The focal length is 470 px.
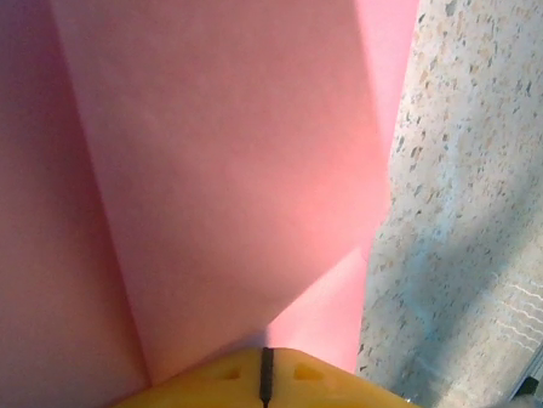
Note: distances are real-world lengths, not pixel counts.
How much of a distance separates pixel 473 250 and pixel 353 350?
0.250 ft

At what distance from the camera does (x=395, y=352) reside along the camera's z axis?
15.4 cm

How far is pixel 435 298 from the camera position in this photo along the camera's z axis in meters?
0.164

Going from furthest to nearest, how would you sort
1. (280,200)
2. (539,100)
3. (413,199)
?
(539,100)
(413,199)
(280,200)

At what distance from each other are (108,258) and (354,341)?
3.25 inches

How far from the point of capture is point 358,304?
0.116 m

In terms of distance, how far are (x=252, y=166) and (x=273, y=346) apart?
1.65 inches

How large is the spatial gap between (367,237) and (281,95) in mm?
48

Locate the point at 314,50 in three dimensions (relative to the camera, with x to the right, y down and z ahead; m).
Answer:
(0.007, -0.023, 0.072)

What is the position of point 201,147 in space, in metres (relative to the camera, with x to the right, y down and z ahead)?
(-0.009, -0.007, 0.062)

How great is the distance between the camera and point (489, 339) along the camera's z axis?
0.259 m

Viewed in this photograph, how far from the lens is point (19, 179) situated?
0.048 meters

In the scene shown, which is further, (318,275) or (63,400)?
(318,275)

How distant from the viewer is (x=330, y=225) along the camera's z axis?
3.59 inches

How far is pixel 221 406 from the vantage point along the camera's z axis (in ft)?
0.227

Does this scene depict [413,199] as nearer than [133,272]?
No

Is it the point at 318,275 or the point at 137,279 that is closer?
the point at 137,279

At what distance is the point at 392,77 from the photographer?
92 mm

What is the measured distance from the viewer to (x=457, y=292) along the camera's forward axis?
0.182m

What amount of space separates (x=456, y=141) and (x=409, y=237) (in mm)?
29

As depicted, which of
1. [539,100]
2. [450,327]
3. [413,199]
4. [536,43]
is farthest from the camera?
[450,327]

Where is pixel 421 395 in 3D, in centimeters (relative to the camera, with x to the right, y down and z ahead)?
(6.2, 8.0, 19.8)
